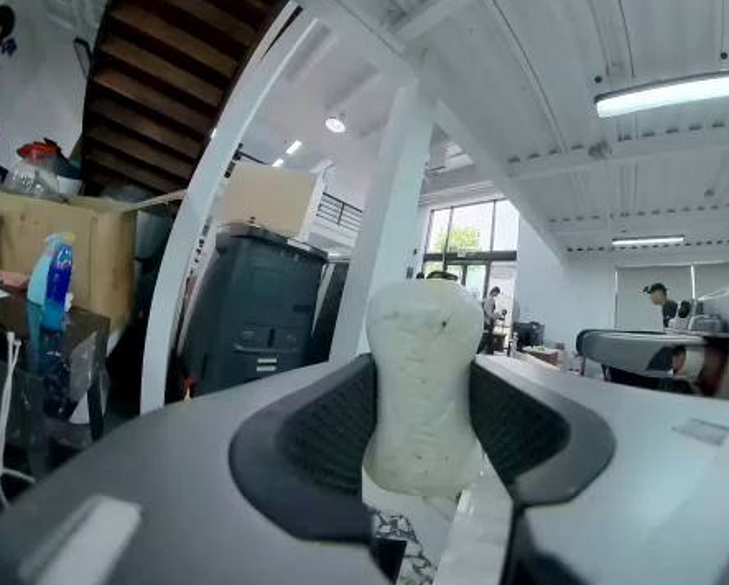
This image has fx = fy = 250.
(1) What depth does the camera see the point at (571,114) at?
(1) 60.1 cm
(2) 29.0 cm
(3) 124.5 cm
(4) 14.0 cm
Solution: 3
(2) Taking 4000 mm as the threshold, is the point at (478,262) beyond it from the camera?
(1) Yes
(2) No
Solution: 1
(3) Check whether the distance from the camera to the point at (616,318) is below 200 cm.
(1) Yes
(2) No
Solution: 2
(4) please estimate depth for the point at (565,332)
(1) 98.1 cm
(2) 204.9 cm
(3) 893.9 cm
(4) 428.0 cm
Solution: 4
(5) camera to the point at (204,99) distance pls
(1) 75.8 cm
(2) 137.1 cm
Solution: 2
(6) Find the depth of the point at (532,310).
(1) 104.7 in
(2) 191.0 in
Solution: 2
